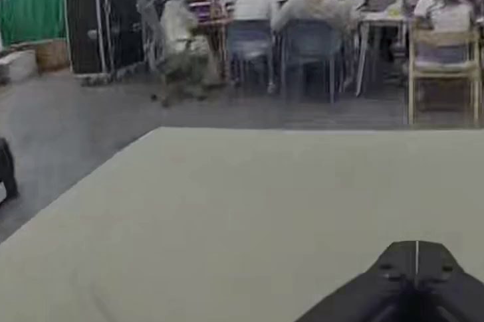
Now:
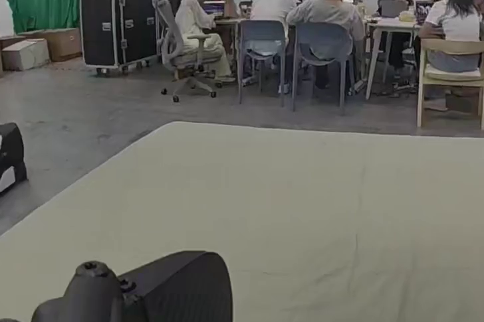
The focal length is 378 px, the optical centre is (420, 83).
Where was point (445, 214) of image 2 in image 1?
[439, 213]
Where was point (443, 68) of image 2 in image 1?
[433, 60]
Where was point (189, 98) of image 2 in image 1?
[178, 103]
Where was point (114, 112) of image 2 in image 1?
[104, 121]
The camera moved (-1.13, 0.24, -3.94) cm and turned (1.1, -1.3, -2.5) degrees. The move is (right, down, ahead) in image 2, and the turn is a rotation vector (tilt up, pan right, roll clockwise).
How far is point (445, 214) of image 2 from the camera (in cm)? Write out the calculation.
Same point in image 1: (439, 213)
Lens distortion: too large to triangulate
Estimated depth ≈ 90.7 cm
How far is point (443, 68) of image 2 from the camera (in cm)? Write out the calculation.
Same point in image 1: (433, 60)
Lens distortion: small
Without the rotation = (433, 60) rotated by (-1.1, 1.3, 2.5) degrees = (442, 68)
Shift in x = 442 − 443 = -1 px, too small to triangulate
Estimated depth ≈ 304.2 cm
